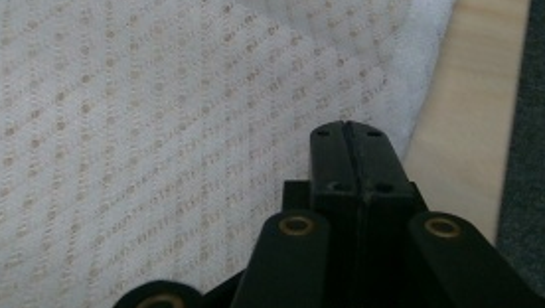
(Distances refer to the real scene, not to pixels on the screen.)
The direct distance between pixel [532, 255] and pixel [419, 10] works out to 79.5 cm.
Seen from the camera, pixel [28, 172] lies at a depth of 14.7 cm.
Pixel [60, 275] lies at roughly 13.7 cm from the camera.
The camera sees pixel [0, 42] at a depth of 16.0 cm.
From the camera's viewpoint, the closer of pixel [324, 36] and pixel [532, 255] is pixel [324, 36].
